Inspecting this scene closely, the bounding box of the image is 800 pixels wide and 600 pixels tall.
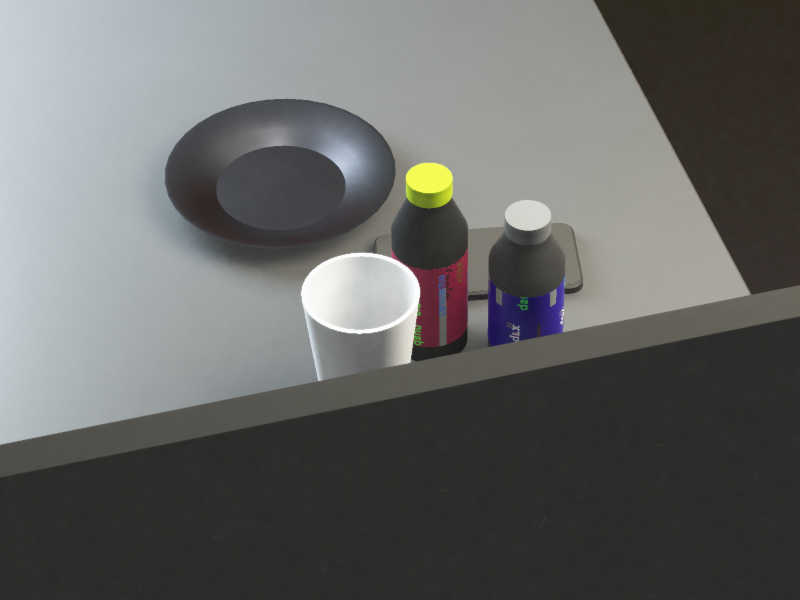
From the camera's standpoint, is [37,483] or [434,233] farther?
[434,233]

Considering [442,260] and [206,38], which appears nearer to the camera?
[442,260]

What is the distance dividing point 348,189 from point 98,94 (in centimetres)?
22.2

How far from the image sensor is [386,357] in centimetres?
187.1

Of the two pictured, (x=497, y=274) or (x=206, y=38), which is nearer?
(x=497, y=274)

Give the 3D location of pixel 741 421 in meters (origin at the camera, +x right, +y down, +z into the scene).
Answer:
(0.162, 0.058, 1.396)

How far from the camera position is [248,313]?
201.1 centimetres

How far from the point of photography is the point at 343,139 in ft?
6.982

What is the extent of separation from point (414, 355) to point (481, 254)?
108mm

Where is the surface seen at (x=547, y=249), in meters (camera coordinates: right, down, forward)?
(0.096, -0.033, 1.903)

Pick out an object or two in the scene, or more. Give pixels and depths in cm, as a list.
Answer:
- plate [280, 173]: 211.3 cm

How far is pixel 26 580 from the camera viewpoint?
133.7cm

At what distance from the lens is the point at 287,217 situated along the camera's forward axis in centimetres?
207.8

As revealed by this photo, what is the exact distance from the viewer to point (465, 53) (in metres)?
2.219

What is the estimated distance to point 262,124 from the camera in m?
2.141

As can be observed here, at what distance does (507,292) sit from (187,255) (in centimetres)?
26.2

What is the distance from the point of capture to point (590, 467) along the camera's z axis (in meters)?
1.389

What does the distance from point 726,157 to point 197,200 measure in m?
1.346
